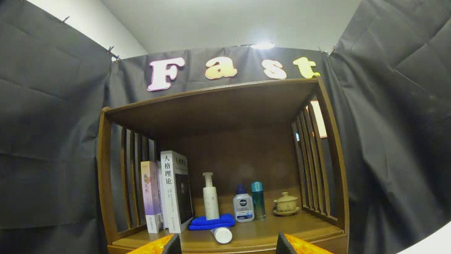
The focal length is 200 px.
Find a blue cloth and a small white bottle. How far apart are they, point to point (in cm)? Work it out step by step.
Blue cloth: pixel (225, 221), depth ~ 55.1 cm
Small white bottle: pixel (242, 200), depth ~ 59.7 cm
Difference in the image plane ~ 7.6 cm
Depth difference = 59.7 - 55.1 = 4.6 cm
Straight-line distance = sqrt(difference in the image plane**2 + depth difference**2) = sqrt(7.6**2 + 4.6**2) = 8.9 cm
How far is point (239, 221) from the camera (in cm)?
58.7
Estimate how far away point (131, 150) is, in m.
0.560
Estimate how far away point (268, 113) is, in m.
0.601
